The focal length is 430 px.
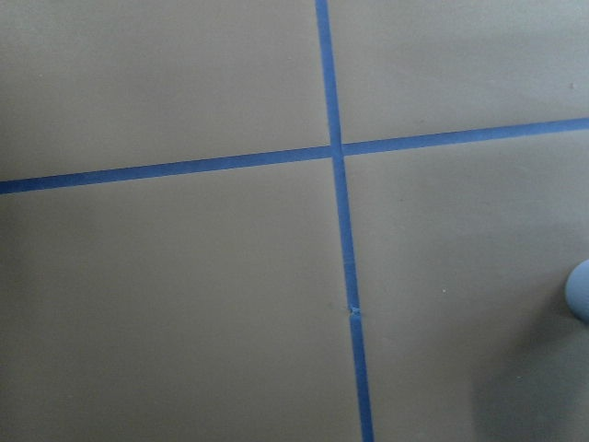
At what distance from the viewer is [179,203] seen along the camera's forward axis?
1.144ft

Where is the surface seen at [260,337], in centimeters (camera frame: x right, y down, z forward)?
(-2.8, 9.4, 35.3)

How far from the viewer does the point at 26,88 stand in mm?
342

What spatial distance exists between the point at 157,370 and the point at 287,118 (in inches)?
9.13

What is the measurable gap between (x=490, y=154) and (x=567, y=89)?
87mm

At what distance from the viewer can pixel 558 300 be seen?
0.36m

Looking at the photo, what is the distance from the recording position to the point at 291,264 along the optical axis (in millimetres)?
353

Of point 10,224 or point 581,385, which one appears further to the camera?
point 581,385

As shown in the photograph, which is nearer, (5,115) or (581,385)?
(5,115)

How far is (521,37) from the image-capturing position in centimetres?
36.0

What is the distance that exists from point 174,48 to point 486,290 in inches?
12.87

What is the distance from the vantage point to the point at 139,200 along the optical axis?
0.35m

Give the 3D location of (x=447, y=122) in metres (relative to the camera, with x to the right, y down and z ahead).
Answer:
(0.128, -0.084, 0.358)

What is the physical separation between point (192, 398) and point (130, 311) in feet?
0.29

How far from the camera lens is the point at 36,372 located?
0.34 m

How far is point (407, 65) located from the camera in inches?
14.02

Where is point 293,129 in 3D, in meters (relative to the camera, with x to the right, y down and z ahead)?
(-0.001, -0.077, 0.352)

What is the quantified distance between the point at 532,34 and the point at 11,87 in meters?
0.43

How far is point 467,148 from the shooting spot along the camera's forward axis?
35.9 centimetres
